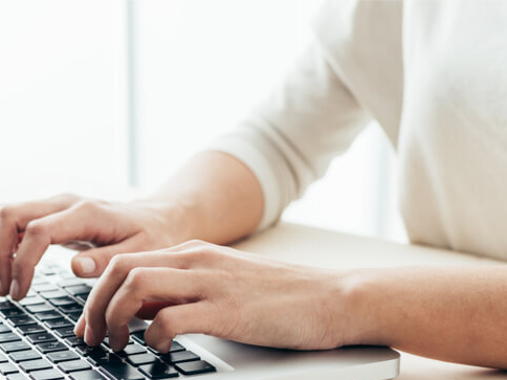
Q: Of the ribbed cuff near 258,172 and the point at 194,309, which lies nearer to the camera?
A: point at 194,309
Q: Camera distance of the laptop keyboard, in inches? Round it. Leave out the unit.
A: 30
Q: How much deeper does the point at 332,101 sit in the image than the point at 139,273, in inches? Round it. Leave out the unit.
A: 18
Q: camera to the point at 419,46 distance pls
(Unit: inches) Round it. Leave out the unit.
A: 42
Q: how far apart the ribbed cuff near 258,172 and the laptop keyboard near 47,335
(Unit: inches) Round it. Leave out the unit.
A: 16
Q: I want to know how far the point at 419,46 is from the point at 332,101. (Unit: inches) Round it. Leave out the unit.
A: 5
